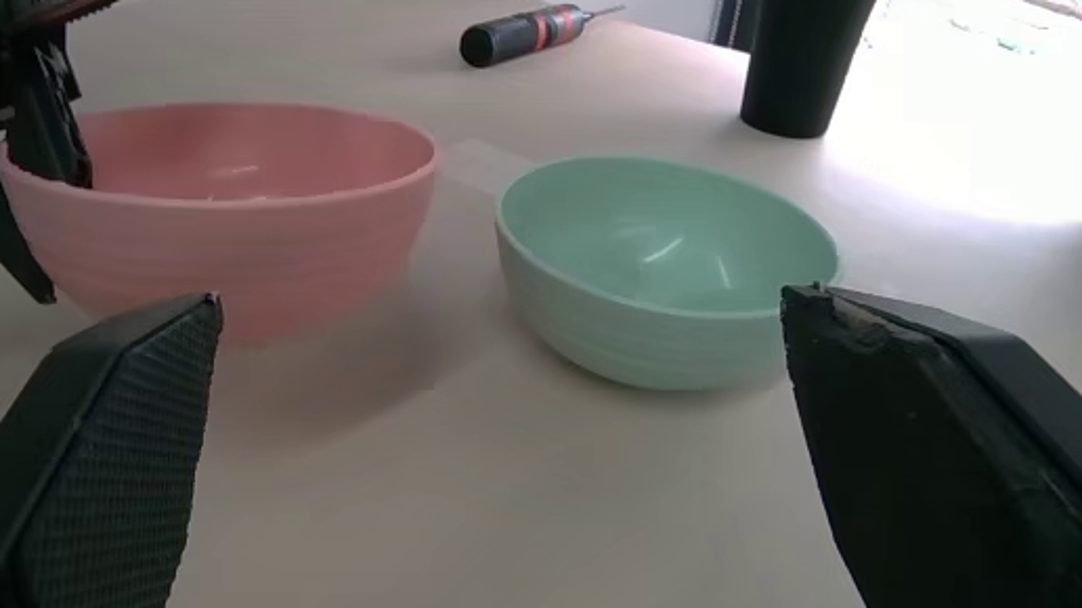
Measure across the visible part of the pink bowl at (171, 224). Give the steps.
Actual span ≈ 12.7 cm
Edge pixels: (19, 224), (422, 224)
Apparent span = 422 - 19 = 403 px
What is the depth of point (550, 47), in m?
0.731
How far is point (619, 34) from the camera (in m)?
0.795
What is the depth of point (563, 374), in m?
0.311
